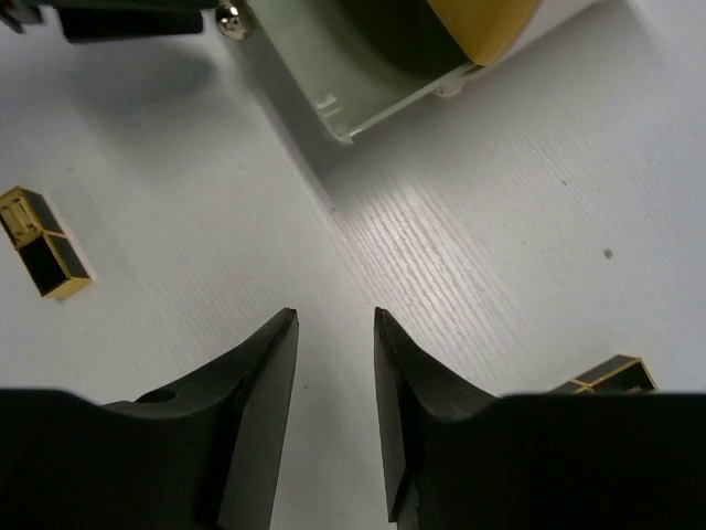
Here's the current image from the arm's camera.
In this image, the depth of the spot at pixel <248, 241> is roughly 30 centimetres.
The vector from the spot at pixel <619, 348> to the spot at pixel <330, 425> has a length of 20 centimetres.
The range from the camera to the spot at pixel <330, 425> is 28 centimetres.
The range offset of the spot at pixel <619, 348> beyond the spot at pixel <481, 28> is 10 centimetres.
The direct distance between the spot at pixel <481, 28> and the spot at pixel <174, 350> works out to 26 centimetres.
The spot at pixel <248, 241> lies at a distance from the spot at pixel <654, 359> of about 28 centimetres.
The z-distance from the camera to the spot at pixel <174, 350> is 29 centimetres.
